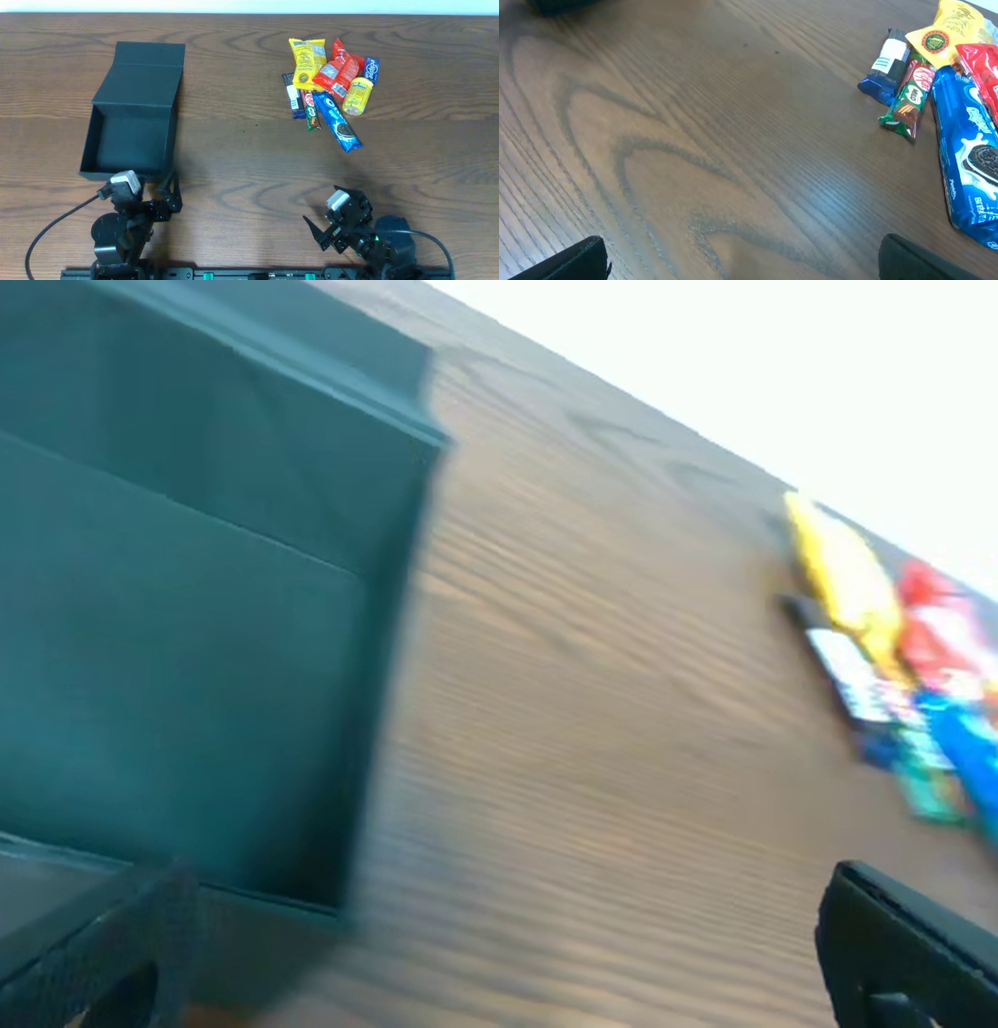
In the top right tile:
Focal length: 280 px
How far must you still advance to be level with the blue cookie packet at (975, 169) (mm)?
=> Approximately 118 mm.
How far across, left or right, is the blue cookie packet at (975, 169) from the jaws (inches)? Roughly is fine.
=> Right 7 in.
